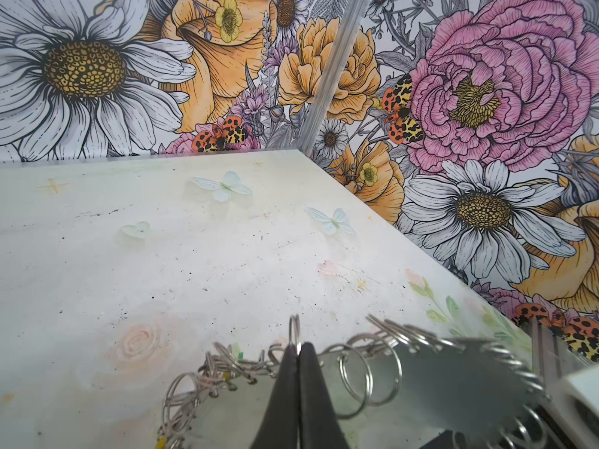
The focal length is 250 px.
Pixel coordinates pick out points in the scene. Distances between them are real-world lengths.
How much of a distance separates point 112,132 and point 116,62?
0.374 feet

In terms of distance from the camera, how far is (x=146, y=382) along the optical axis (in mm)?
239

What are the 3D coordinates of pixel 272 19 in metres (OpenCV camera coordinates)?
(-0.057, -0.413, 0.528)

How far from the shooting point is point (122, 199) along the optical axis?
38.9cm

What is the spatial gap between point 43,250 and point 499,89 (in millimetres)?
794

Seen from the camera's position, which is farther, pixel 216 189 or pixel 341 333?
pixel 216 189

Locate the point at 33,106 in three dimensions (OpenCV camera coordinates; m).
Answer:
(-0.389, -0.161, 0.363)

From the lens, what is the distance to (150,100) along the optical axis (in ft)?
1.519

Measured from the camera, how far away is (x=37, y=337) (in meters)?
0.234

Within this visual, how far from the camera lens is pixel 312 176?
0.687 metres

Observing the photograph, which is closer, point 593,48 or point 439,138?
point 593,48

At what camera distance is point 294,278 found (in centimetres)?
39.7

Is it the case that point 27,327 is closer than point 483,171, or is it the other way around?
point 27,327

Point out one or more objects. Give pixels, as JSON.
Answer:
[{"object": "grey metal keyring", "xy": [455, 373]}]

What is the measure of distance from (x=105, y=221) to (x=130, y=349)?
0.605 ft

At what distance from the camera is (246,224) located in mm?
448

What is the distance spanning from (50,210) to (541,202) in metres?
0.840

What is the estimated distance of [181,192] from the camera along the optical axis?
448 mm
